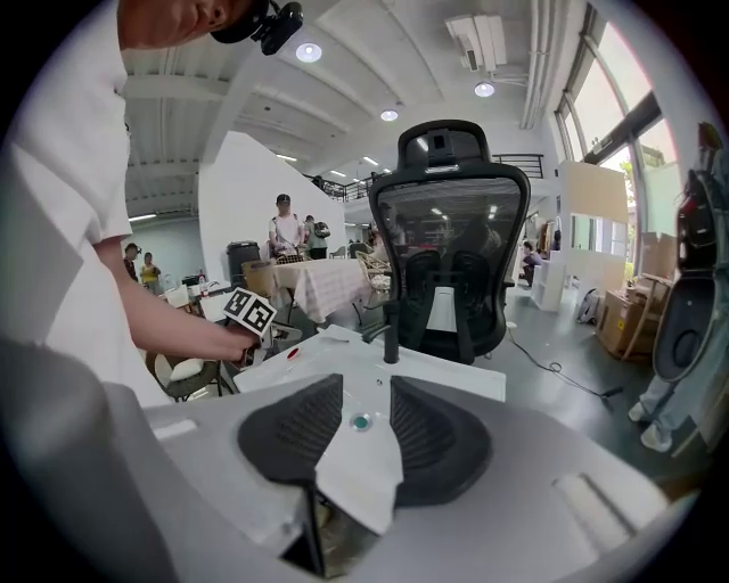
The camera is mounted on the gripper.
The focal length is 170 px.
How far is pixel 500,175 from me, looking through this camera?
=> 35.9 centimeters
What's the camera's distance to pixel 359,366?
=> 46.3 centimeters
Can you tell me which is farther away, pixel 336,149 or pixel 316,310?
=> pixel 336,149
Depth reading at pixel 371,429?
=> 27.6 centimeters
